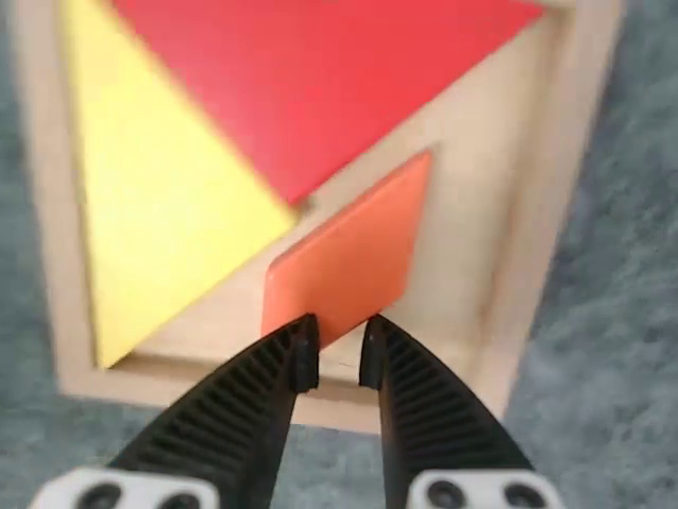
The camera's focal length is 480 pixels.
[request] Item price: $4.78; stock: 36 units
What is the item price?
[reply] $4.78
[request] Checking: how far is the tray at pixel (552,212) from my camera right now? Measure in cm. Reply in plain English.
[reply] Looking through the camera, the tray at pixel (552,212) is about 11.9 centimetres away.
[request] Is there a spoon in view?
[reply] No, there is no spoon in view.
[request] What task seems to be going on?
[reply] Placing tangram pieces in a wooden tray
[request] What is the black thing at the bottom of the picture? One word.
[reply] Gripper
